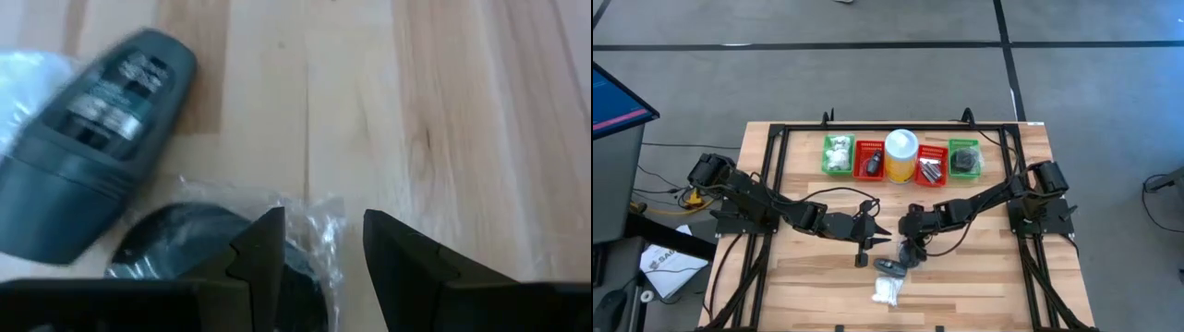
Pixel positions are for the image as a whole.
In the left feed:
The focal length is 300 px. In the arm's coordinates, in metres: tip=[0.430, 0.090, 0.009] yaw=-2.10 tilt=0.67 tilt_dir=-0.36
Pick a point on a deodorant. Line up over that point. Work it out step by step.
Deodorant: pixel (92, 138)
Going straight down, the gripper lands at: (326, 225)
Offset right in the picture ≈ -0.085 m
Offset up in the picture ≈ 0.028 m
Picture right, in the arm's axes = (cos(yaw), sin(yaw)) = (cos(-2.10), sin(-2.10)) = (-0.505, -0.863)
Picture up, in the arm's axes = (-sin(yaw), cos(yaw)) = (0.863, -0.505)
Move = offset right × picture right + offset up × picture up = -0.085 × (-0.505, -0.863) + 0.028 × (0.863, -0.505) = (0.067, 0.059) m
Goal = tip + move = (0.430, 0.090) + (0.067, 0.059) = (0.497, 0.149) m
Distance to move = √(0.067² + 0.059²) = 0.089 m
Lined up before the move (within 0.02 m)? 0.089 ≥ 0.02, so no
